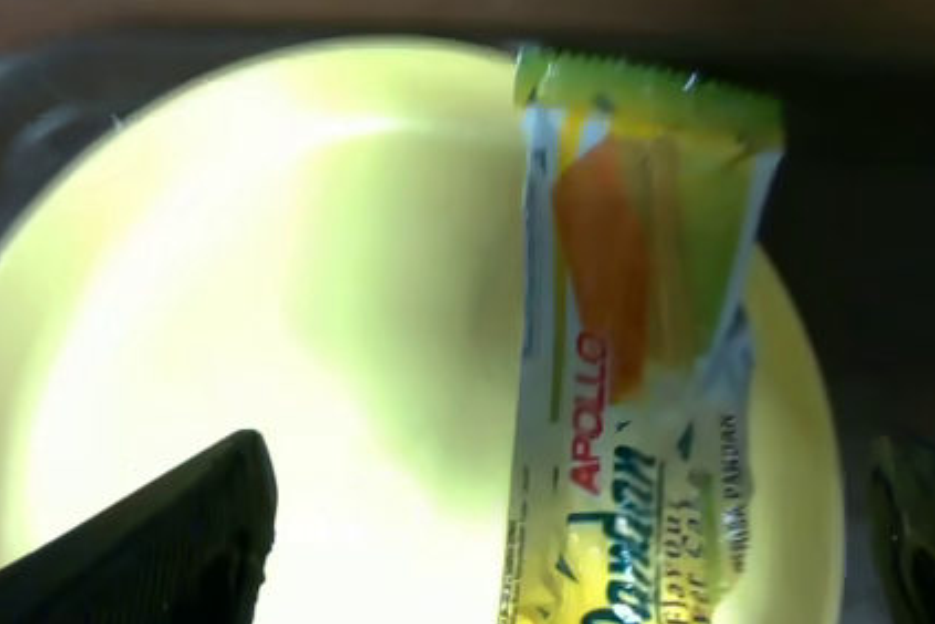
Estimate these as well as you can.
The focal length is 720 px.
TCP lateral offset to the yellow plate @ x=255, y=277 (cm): left by 7.3
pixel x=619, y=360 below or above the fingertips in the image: above
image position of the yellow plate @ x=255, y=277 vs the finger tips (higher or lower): higher
